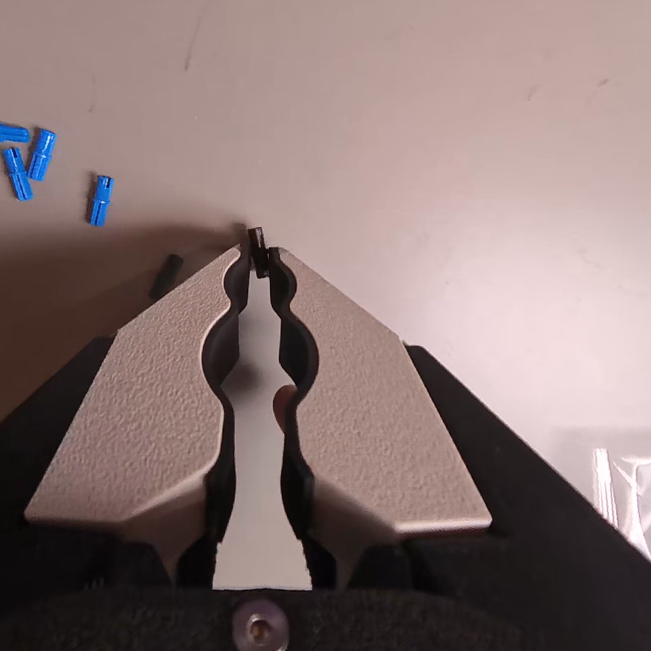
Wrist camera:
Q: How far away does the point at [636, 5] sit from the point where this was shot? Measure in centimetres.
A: Around 16 cm.
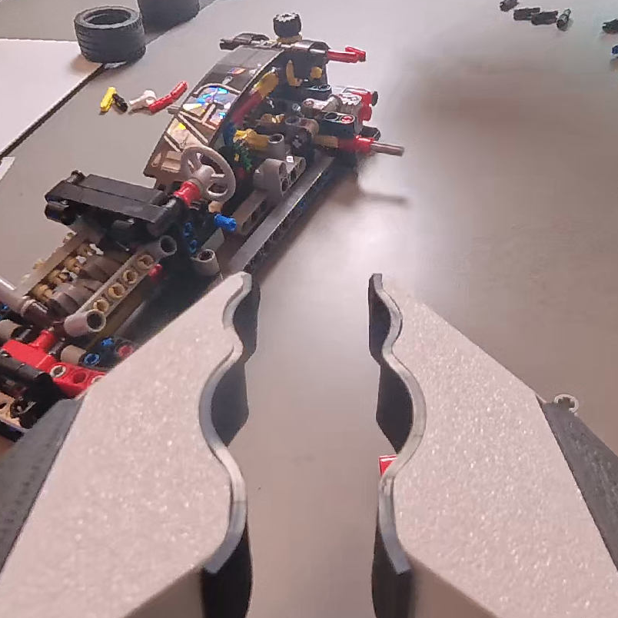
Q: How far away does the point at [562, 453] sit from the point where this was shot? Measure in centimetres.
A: Around 8 cm.
